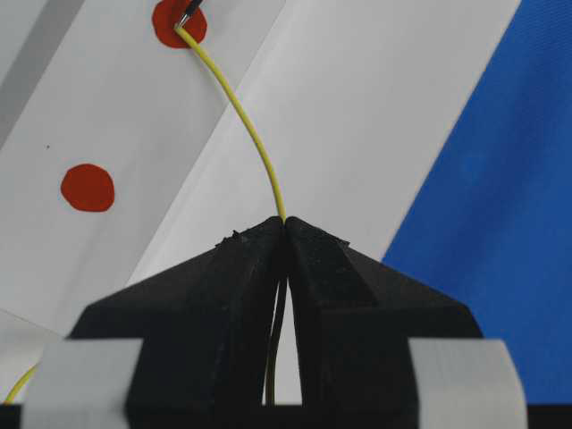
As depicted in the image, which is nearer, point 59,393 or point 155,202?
point 59,393

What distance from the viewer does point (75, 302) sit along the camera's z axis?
18.6cm

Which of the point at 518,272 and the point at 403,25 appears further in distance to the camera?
the point at 518,272

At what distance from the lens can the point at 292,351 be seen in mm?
228

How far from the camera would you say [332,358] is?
0.221 ft

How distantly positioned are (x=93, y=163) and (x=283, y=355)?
10.6 centimetres

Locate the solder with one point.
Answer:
(251, 134)

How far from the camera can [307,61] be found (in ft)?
0.695

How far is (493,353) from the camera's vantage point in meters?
0.067

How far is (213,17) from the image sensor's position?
0.595 feet

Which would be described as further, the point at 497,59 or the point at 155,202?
the point at 497,59

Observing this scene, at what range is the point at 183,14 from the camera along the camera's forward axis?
0.176 m

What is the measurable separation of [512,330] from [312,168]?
0.401 feet

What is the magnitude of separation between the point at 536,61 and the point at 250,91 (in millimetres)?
124

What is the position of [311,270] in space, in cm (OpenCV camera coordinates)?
(0.6, 1.1, 10.2)

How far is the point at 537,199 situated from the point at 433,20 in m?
0.093

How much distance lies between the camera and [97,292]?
18.7cm

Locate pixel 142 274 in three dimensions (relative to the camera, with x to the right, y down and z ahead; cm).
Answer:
(-4.9, 2.4, 21.0)
